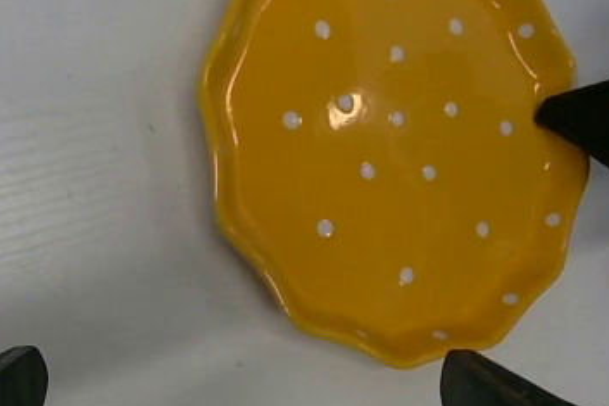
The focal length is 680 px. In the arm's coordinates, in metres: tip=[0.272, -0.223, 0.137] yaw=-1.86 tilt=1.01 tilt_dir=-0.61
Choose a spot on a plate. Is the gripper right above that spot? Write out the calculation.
Plate: pixel (390, 183)
Spot straight below the gripper: (118, 344)
Offset right in the image: about 0.115 m
Offset up in the image: about 0.069 m
Image right, in the arm's axes = (cos(yaw), sin(yaw)) = (cos(-1.86), sin(-1.86)) = (-0.285, -0.958)
Image up, in the arm's axes = (-sin(yaw), cos(yaw)) = (0.958, -0.285)
Move = offset right * image right + offset up * image up = 0.115 * (-0.285, -0.958) + 0.069 * (0.958, -0.285) = (0.033, -0.130) m
Goal = tip + move = (0.272, -0.223) + (0.033, -0.130) = (0.305, -0.353) m
Distance to move = sqrt(0.033^2 + (-0.130)^2) = 0.134 m
Lined up (within 0.02 m)? 0.134 >= 0.02, so no
